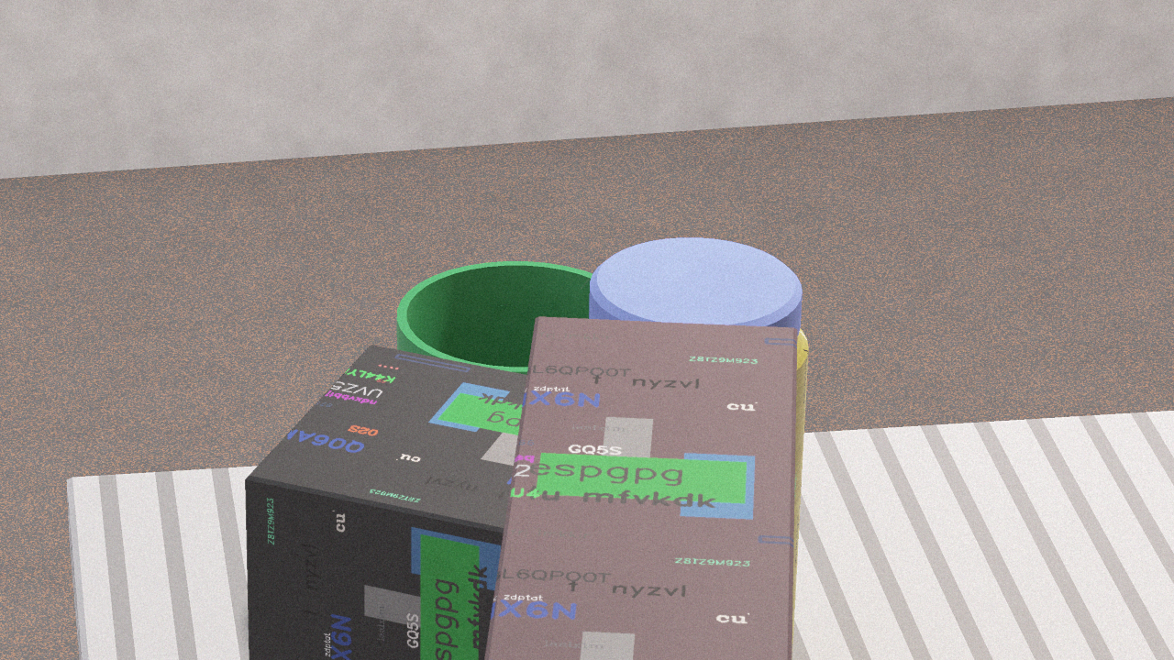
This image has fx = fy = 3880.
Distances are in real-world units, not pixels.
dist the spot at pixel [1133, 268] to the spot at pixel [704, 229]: 0.38 m
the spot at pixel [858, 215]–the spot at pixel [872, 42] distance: 0.23 m
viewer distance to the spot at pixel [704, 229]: 3.43 m
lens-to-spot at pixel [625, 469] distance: 0.73 m
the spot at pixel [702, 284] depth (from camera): 1.11 m
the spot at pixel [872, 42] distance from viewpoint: 3.61 m
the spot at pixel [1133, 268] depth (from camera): 3.38 m
